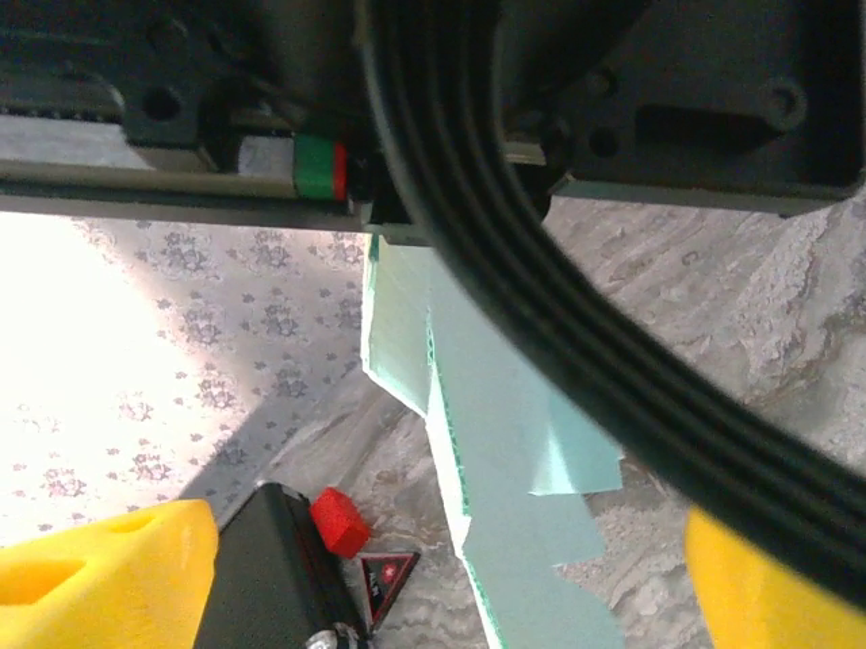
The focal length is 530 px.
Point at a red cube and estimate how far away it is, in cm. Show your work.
Pixel: (344, 533)
Opposite edges: (320, 493), (356, 552)
Apparent size = √((356 − 320)² + (552 − 493)²) = 69 px
Real size ≈ 6.6 cm
Depth = focal length × real size / apparent size = 530 × 6.6 / 69 = 50.7 cm
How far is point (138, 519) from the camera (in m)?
0.082
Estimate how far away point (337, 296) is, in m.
0.643
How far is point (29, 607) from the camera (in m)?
0.059
